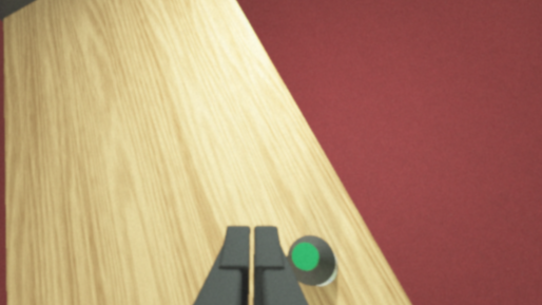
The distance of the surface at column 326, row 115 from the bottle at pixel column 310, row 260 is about 1.304 m.
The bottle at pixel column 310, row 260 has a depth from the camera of 0.360 m.
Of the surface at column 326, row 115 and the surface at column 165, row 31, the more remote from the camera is the surface at column 326, row 115.
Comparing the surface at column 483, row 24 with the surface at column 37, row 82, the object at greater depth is the surface at column 483, row 24.
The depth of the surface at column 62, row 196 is 0.711 m.
